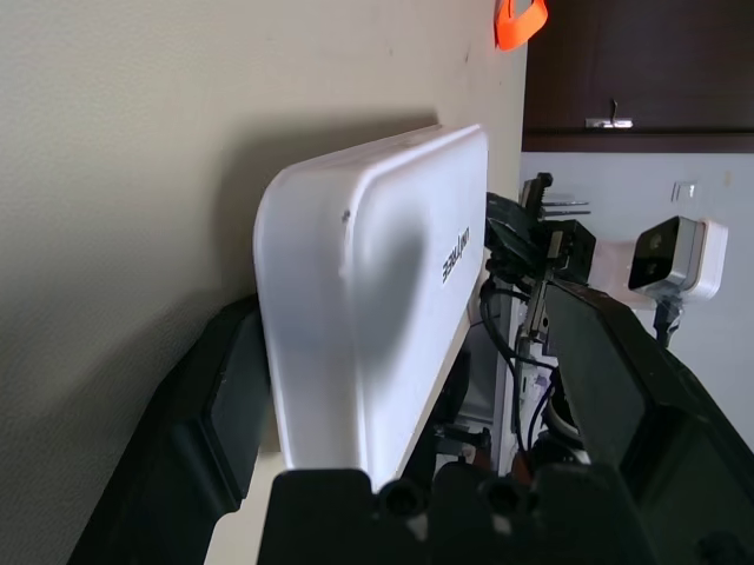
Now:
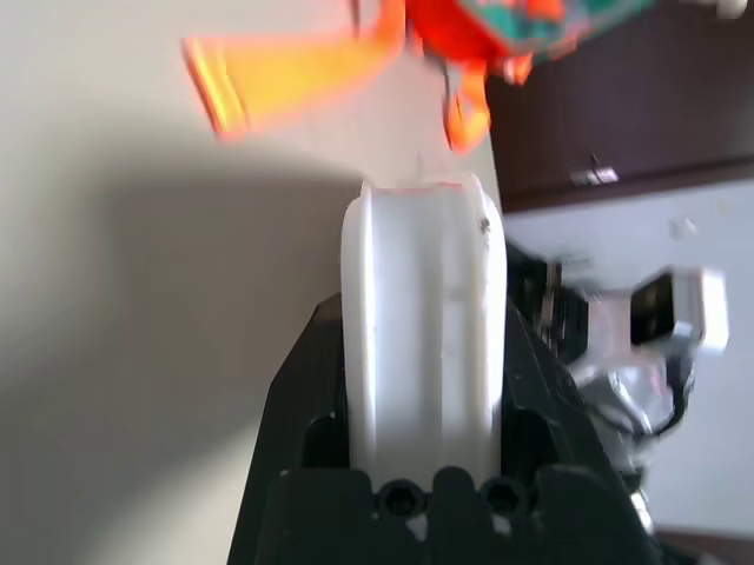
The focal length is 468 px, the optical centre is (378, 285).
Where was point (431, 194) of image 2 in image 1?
moved
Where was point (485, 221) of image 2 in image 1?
moved
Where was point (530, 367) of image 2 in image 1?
on the gripper
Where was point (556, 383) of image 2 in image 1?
on the gripper
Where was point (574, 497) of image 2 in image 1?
on the gripper
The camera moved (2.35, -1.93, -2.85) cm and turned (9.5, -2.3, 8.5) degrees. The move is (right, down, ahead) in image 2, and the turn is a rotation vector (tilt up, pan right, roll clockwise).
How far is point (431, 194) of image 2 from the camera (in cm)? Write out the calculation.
In image 1: it moved, so can't triangulate
Depth ≈ 7.9 cm
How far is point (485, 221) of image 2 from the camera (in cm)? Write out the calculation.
In image 1: it moved, so can't triangulate
Depth ≈ 7.8 cm
